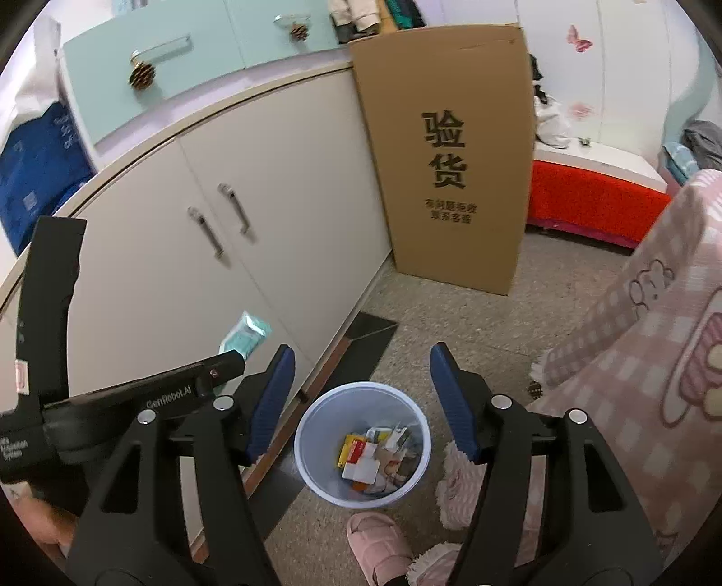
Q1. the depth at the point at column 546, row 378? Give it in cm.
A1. 31.1

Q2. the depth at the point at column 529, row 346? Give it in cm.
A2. 72.8

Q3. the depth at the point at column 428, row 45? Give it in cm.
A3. 45.2

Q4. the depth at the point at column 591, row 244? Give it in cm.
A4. 92.8

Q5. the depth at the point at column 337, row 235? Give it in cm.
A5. 74.4

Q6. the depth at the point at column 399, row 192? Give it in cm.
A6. 82.1

